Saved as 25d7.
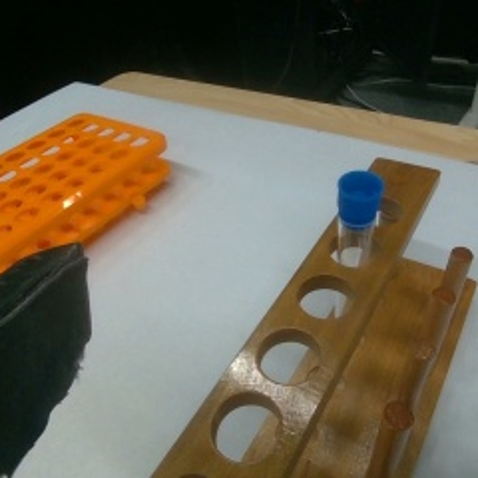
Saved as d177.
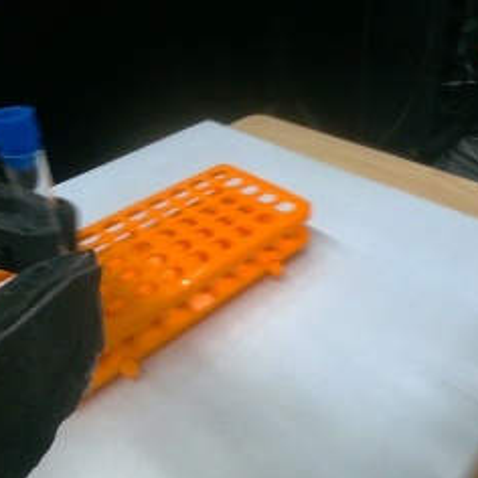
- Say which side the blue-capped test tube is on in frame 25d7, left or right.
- right
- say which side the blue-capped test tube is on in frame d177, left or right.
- left
